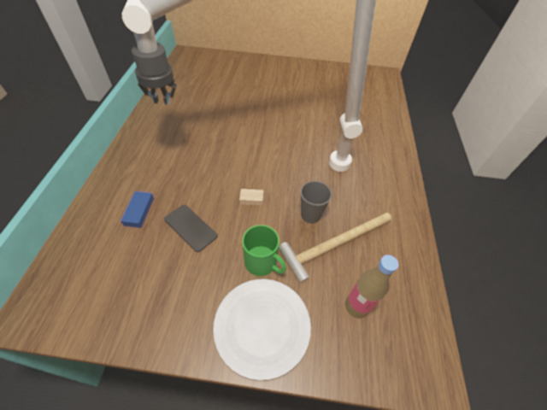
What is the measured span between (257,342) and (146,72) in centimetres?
64.8

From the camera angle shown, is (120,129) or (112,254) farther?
(120,129)

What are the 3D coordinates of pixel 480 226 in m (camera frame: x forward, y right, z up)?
(1.662, 1.110, -0.117)

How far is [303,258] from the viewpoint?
2.594ft

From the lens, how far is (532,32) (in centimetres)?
153.9

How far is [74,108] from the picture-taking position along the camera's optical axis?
6.999 feet

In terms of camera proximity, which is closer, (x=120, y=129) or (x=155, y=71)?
(x=155, y=71)

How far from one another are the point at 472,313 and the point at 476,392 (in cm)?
32.1

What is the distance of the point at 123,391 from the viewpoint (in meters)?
1.15

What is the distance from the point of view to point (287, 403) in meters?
1.15

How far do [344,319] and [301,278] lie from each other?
0.452ft

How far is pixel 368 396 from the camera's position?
2.081 feet

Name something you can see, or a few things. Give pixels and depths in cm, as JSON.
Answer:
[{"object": "cup", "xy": [314, 196], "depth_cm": 88.1}, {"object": "mug", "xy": [261, 245], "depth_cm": 82.4}, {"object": "block", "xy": [251, 196], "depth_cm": 90.8}]

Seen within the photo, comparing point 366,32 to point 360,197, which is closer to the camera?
point 366,32

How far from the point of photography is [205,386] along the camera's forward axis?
1.17 m

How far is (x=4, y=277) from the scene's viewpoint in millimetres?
711

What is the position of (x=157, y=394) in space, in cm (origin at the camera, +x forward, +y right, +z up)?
(115.3, -43.0, -70.3)

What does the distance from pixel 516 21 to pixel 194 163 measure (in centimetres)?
190.6
